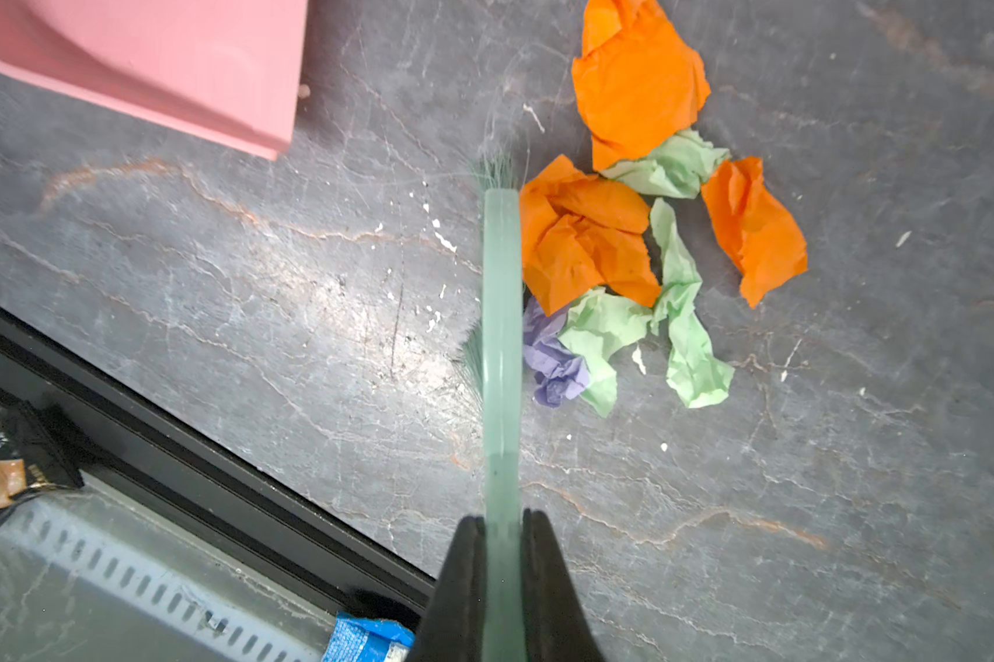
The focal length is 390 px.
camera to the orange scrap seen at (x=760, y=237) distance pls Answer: Around 19.5 cm
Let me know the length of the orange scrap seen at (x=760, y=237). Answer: Around 6.6 cm
